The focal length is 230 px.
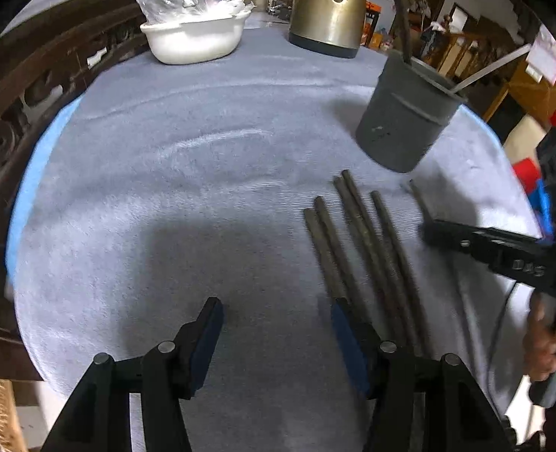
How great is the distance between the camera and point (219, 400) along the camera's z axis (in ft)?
0.325

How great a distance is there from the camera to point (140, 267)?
0.130 m

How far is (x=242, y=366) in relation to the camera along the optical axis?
4.38 inches

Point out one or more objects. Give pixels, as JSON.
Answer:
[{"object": "white bowl", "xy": [196, 36]}, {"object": "brass-coloured kettle", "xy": [328, 18]}]

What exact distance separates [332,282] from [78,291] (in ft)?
0.582

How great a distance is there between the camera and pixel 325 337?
4.93 inches

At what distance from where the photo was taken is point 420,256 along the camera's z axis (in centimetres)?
16.4

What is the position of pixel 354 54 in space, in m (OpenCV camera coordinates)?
(0.172, -0.393, 0.400)

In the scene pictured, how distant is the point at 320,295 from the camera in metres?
0.138

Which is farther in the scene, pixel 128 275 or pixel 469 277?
pixel 469 277

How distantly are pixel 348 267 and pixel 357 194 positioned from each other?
0.205 feet

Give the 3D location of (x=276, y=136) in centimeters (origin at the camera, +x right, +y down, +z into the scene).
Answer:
(-0.1, -8.4, 20.8)

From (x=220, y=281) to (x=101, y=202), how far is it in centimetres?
12.4

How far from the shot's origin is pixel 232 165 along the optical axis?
0.183 meters

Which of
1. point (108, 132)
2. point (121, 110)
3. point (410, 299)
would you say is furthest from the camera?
point (121, 110)

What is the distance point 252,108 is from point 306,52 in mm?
281

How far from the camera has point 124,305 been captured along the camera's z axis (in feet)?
0.380

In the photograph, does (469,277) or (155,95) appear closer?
(469,277)
